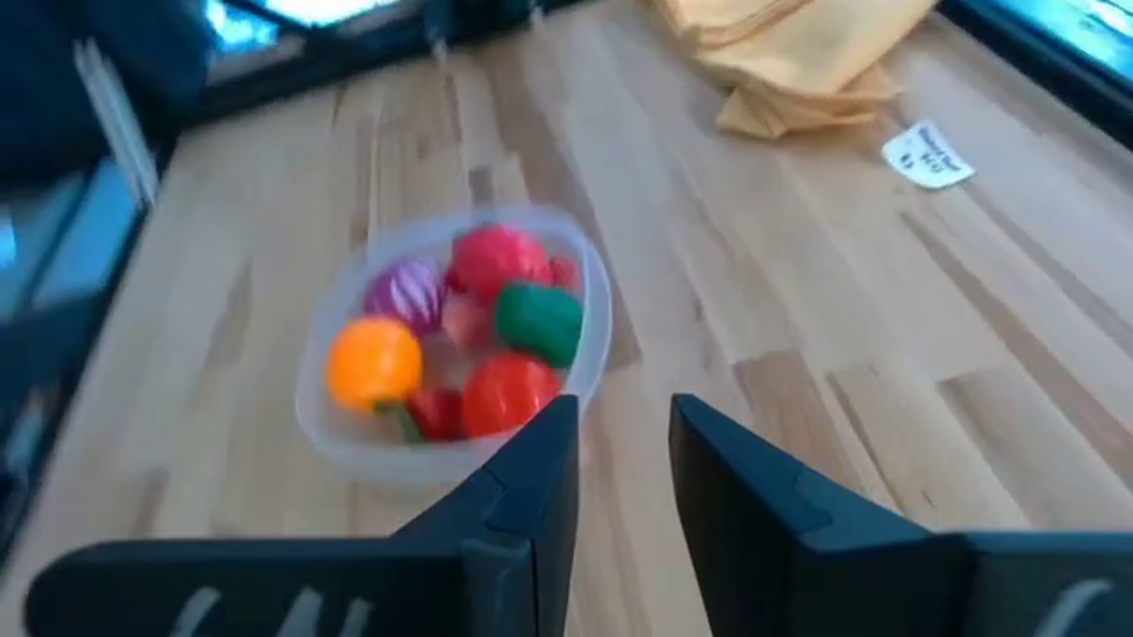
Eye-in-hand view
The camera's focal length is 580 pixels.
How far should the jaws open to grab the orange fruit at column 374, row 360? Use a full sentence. The width of the orange fruit at column 374, row 360 is 51 mm.
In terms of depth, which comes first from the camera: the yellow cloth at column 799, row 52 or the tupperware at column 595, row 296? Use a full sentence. Comparing how far the yellow cloth at column 799, row 52 and the tupperware at column 595, row 296 are from the camera, the nearer is the tupperware.
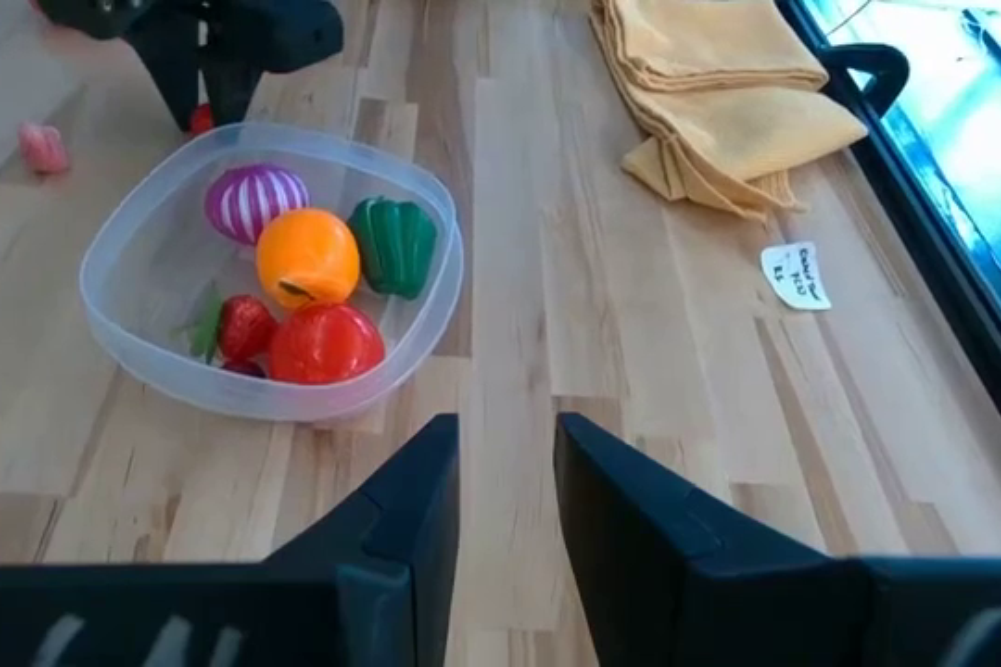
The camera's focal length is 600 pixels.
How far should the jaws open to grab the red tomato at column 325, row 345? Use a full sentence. The width of the red tomato at column 325, row 345 is 53 mm.
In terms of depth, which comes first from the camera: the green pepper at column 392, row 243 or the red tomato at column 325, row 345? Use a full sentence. Comparing how far the green pepper at column 392, row 243 and the red tomato at column 325, row 345 are from the camera, the nearer is the red tomato.
